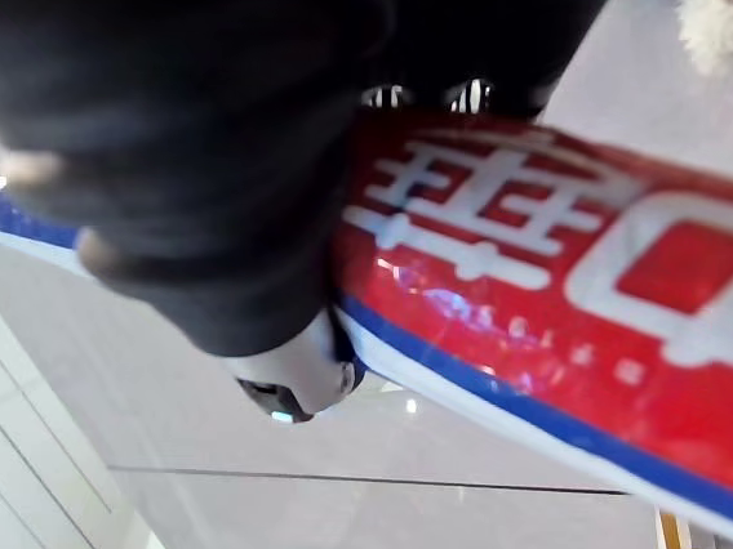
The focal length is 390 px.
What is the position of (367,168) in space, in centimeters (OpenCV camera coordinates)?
(0.0, -2.1, 7.8)

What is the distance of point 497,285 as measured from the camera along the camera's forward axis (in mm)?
60

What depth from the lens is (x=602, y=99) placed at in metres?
0.40

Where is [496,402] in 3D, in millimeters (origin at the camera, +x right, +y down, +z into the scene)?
(20, 20, 60)

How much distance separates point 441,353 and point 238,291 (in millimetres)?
35

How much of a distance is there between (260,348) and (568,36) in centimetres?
8.4

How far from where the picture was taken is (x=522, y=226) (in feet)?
0.20

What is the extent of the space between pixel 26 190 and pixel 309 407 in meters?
0.06

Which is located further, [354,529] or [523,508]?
[354,529]

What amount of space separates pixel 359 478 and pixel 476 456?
245mm

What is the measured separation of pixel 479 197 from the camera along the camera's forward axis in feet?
0.22

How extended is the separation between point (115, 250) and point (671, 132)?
47.4cm

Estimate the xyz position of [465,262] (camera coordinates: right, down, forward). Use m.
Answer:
(0.016, -0.002, 0.063)

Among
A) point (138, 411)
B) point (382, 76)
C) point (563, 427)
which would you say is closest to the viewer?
point (563, 427)

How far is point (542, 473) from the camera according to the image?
559mm

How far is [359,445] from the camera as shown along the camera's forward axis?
2.260 ft

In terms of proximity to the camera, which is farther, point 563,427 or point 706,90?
point 706,90

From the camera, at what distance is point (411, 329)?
0.218 feet

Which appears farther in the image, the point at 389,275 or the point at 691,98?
the point at 691,98

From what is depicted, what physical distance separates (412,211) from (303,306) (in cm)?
2.6

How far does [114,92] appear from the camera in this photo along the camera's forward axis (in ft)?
0.14

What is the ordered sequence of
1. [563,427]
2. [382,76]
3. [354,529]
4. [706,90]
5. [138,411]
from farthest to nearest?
[138,411], [354,529], [706,90], [382,76], [563,427]

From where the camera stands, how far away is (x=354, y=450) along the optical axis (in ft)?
2.29
